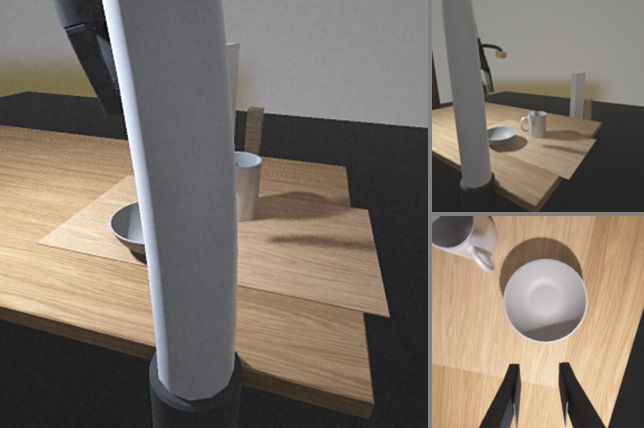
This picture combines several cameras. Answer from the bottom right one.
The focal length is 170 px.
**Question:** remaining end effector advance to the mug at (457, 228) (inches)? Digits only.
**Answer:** 9.7

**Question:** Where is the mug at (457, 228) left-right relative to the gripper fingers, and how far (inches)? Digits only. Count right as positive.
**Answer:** -5.8

